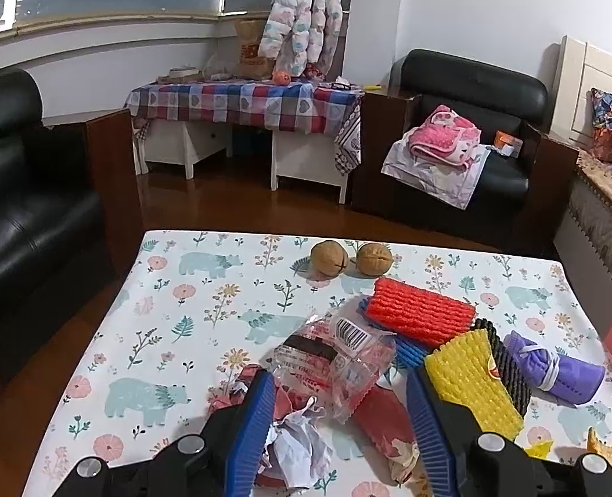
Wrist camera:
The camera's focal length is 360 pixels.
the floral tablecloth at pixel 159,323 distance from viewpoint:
296mm
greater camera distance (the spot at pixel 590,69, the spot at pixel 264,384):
The spot at pixel 590,69
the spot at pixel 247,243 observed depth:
395mm
